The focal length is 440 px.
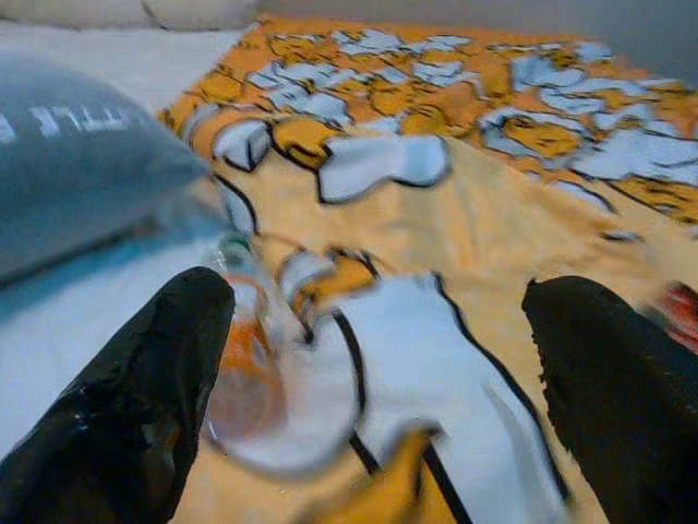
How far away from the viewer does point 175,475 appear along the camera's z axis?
0.068 meters

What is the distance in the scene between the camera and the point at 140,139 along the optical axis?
0.351 m

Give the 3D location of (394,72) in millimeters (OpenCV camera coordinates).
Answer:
(88, -344, 816)

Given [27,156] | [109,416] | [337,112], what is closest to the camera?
[109,416]

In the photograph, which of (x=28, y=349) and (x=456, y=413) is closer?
(x=456, y=413)

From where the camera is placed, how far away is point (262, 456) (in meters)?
0.222

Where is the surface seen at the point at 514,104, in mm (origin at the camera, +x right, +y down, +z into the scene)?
(267, -247, 703)

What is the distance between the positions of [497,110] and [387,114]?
0.170 m

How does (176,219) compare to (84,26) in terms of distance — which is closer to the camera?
(176,219)

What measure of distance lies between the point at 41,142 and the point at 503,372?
0.341 m

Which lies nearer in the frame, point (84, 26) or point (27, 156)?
point (27, 156)

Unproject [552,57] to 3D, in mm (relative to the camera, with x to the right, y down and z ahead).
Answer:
(422, -414, 903)

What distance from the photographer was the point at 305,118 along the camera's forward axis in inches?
16.92

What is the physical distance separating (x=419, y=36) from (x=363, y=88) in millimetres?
425

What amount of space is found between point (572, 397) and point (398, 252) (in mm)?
227

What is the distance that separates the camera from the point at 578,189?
464 millimetres

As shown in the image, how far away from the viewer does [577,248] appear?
347mm

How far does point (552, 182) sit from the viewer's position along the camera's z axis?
19.07 inches

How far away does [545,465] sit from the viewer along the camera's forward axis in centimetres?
20.2

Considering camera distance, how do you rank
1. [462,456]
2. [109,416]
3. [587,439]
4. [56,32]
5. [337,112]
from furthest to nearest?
1. [56,32]
2. [337,112]
3. [462,456]
4. [587,439]
5. [109,416]

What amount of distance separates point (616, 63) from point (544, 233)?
76.0 cm

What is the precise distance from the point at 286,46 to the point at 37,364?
2.691 feet

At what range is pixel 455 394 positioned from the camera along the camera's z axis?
22.1cm
